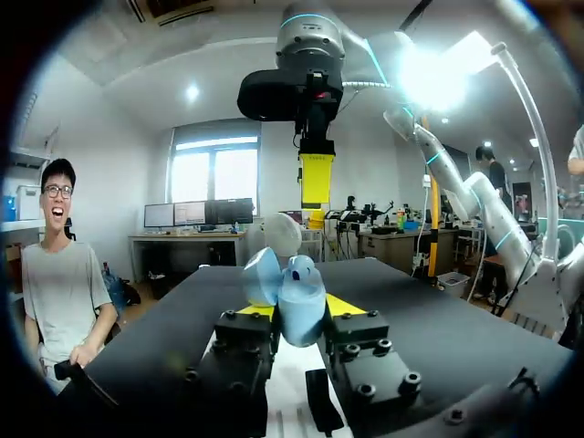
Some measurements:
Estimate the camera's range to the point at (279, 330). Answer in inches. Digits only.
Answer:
3.8
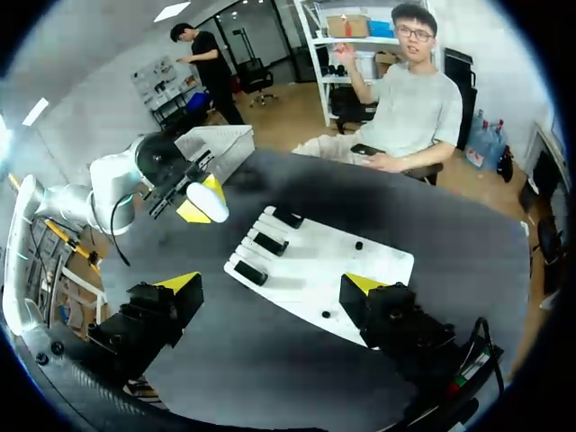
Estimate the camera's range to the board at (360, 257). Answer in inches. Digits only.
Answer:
10.9
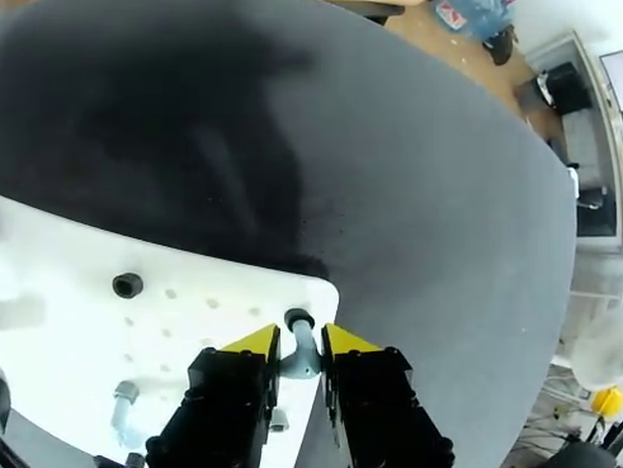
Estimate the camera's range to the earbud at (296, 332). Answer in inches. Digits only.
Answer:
3.9
